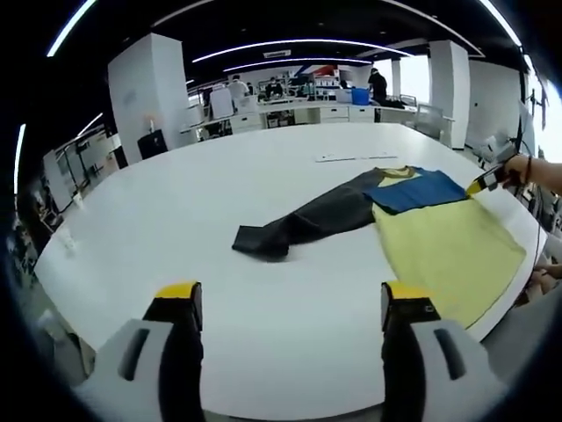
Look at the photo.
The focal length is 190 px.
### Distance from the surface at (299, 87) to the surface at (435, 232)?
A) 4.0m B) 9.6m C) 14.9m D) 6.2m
D)

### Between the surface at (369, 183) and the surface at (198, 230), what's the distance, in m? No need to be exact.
0.4m

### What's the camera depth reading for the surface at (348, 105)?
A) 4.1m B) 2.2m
B)

